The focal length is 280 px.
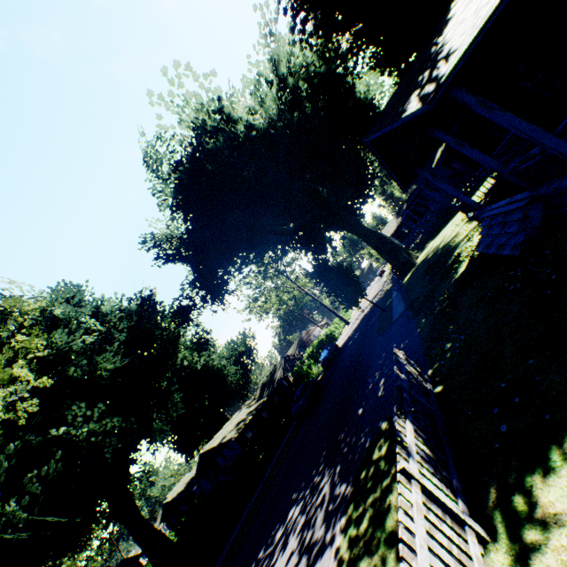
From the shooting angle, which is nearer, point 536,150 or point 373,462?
point 536,150

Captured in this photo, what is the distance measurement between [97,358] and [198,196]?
16.0 m

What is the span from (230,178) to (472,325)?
20.6 m

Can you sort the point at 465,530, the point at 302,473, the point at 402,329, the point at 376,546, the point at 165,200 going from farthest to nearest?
1. the point at 165,200
2. the point at 402,329
3. the point at 302,473
4. the point at 376,546
5. the point at 465,530

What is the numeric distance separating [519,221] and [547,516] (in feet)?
27.9

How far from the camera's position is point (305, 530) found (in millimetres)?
8469

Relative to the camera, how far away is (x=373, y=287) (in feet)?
227

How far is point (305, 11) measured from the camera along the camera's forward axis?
1697cm

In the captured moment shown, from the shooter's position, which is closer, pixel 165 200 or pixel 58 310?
pixel 58 310

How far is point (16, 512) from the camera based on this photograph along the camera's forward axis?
48.7 feet

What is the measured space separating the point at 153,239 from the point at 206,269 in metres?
8.16

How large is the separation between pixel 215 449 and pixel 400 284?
32.4 metres

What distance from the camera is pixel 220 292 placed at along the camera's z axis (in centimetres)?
3197

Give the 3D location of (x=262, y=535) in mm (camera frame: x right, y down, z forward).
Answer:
(-857, 10370, 11664)

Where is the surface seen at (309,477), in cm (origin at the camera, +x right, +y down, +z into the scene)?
(106, 787, 1147)

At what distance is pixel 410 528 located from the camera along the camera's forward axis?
3162 millimetres

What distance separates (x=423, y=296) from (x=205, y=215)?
72.0 ft

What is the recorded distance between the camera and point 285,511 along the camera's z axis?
36.7 feet

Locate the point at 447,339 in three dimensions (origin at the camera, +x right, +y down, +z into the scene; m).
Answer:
(5.25, 1.80, 9.05)

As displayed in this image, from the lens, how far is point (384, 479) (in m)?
6.44

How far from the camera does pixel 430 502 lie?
3.70 metres

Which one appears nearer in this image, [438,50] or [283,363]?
[438,50]

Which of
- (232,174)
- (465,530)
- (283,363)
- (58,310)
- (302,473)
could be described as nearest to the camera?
(465,530)
